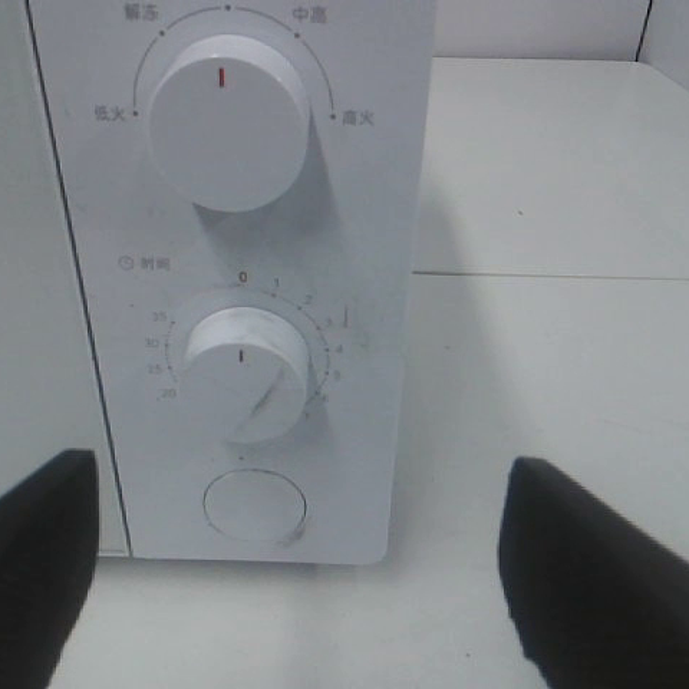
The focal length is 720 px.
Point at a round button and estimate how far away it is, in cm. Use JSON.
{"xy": [257, 507], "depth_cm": 24.7}
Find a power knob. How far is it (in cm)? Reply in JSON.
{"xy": [226, 122], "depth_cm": 16.0}
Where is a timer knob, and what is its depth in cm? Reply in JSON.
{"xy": [246, 371], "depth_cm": 19.6}
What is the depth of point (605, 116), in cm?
73.6
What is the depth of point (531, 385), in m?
0.38
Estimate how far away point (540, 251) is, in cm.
49.6
